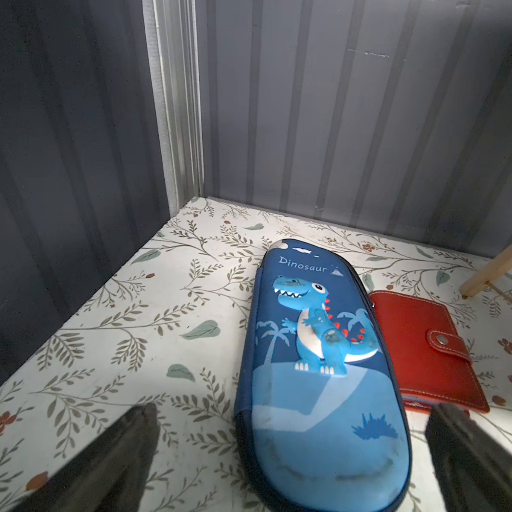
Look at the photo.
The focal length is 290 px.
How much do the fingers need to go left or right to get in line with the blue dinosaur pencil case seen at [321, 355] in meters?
0.024 m to the right to line up with the blue dinosaur pencil case seen at [321, 355].
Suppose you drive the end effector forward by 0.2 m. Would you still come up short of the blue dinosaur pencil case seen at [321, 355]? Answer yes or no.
no
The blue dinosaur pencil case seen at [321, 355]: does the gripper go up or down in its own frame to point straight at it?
In the gripper's own frame, pointing straight at the blue dinosaur pencil case seen at [321, 355] requires the gripper to move down.
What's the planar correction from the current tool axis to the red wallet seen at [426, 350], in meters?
To line the gripper up with the red wallet seen at [426, 350] in its own frame, it should move 0.115 m to the right and 0.087 m down.
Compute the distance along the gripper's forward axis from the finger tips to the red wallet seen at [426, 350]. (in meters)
Still 0.118 m.
